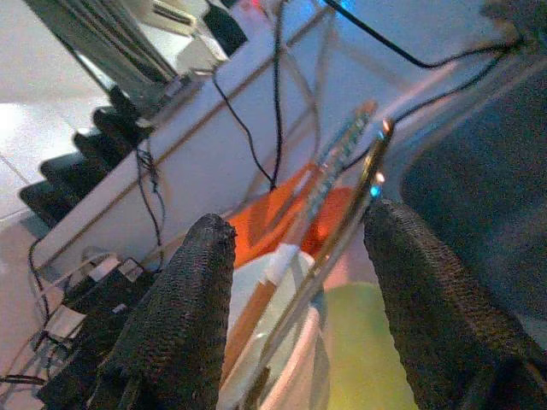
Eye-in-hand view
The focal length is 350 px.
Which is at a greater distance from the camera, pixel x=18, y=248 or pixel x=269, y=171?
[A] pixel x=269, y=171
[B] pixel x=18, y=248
[B]
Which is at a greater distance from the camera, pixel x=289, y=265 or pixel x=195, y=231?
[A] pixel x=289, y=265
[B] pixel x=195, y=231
[A]
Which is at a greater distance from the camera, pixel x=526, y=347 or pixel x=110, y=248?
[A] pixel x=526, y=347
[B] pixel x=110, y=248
[B]
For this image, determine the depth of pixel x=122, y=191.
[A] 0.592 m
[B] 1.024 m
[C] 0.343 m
[A]
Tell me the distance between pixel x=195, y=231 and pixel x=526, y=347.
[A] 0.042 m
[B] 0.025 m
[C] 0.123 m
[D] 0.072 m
[D]
